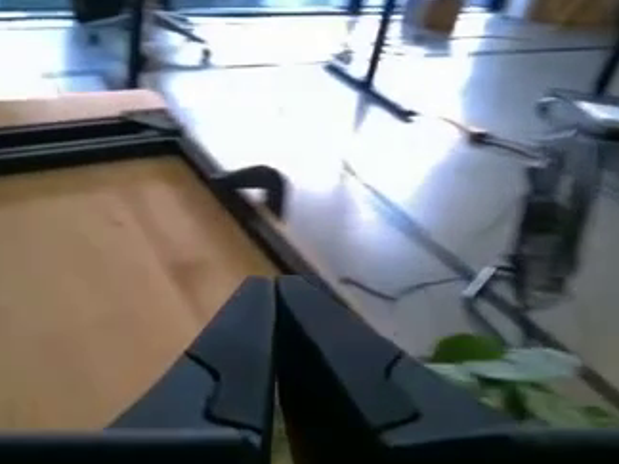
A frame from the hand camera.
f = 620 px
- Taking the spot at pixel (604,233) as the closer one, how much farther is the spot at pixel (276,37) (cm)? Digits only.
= 122
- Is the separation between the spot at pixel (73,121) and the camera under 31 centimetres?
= no
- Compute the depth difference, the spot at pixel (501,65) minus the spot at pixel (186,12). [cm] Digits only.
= 66
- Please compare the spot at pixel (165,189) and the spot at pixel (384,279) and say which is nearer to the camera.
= spot at pixel (165,189)
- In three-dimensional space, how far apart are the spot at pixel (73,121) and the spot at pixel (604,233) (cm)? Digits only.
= 254
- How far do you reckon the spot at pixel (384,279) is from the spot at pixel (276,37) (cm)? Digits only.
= 237
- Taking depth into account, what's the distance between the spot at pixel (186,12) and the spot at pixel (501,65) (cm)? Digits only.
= 225
